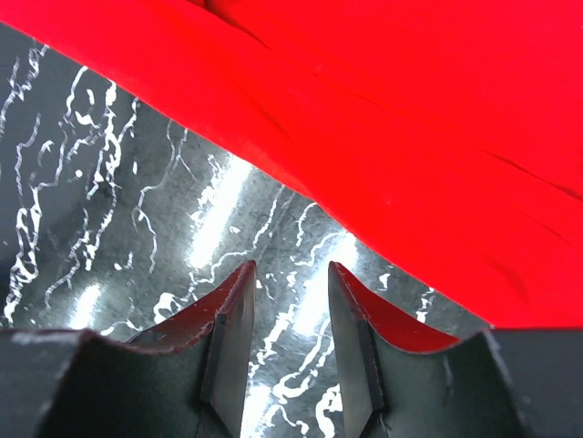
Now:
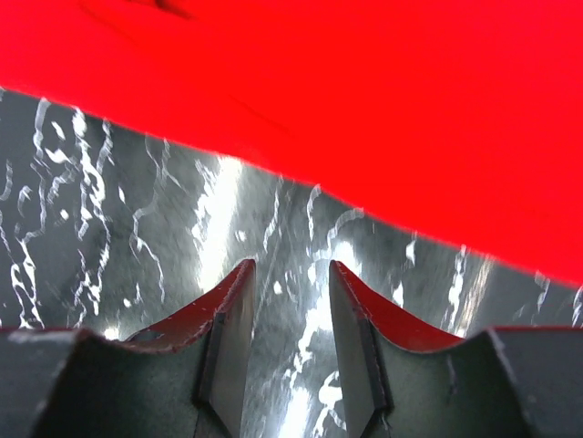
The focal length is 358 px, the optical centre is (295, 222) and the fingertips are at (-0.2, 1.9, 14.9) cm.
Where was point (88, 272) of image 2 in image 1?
[89, 230]
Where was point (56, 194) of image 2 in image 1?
[75, 153]
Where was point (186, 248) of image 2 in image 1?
[182, 229]
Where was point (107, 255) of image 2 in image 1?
[110, 218]
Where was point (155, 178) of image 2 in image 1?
[169, 161]
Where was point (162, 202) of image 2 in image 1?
[170, 183]
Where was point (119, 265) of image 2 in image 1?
[118, 230]
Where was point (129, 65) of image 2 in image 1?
[169, 54]
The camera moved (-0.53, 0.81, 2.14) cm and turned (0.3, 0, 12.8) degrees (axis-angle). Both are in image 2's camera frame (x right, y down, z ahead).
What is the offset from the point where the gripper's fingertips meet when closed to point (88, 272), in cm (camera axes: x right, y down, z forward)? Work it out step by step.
In image 1: (89, 230)
Lens distortion: small
Without the rotation = (89, 230) rotated by (-0.3, 0, -12.8) degrees = (96, 277)
Shift in x = 96 − 88 = 8 px, too small to triangulate
Estimated depth ≈ 30.5 cm
Right of the camera ≈ -17.8 cm
Down from the camera ≈ 4.3 cm
Offset = (right, down, depth) − fingertips = (-17.8, 4.3, 30.5) − (-0.2, 1.9, 14.9) = (-17.6, 2.4, 15.6) cm
If I closed now, would that point be between the fingertips? no
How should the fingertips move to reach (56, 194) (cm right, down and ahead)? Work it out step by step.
In image 1: (75, 153)
Lens distortion: small
Without the rotation = (75, 153) rotated by (-0.3, 0, -12.8) degrees = (66, 205)
Shift in y = 205 − 194 = 11 px
Pixels from centre = 205 − 222 = -17 px
Depth = (focal length × move down − pixels from centre × move ahead) / shift = (358 × 0.81 − (-17) × 2.14) / 11 = (289.98 − (-36.38)) / 11 = 326.36 / 11 = 29.7 cm
Right of the camera ≈ -20.1 cm
Down from the camera ≈ -2.4 cm
Offset = (right, down, depth) − fingertips = (-20.1, -2.4, 29.7) − (-0.2, 1.9, 14.9) = (-19.9, -4.3, 14.8) cm
If I closed now, would that point be between the fingertips? no
